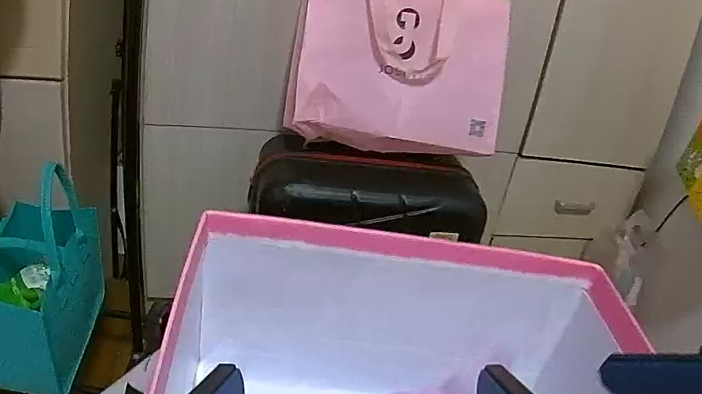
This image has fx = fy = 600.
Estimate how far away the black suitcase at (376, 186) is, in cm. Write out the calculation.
Actual size ≈ 35.1 cm
Edge pixels: (255, 170), (483, 201)
Apparent size = √((483 − 255)² + (201 − 170)²) = 230 px
Distance from the camera = focal length × actual size / apparent size = 600 × 35.1 / 230 = 91.6 cm
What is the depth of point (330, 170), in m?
0.865
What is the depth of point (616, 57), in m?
1.032
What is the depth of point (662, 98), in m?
1.100
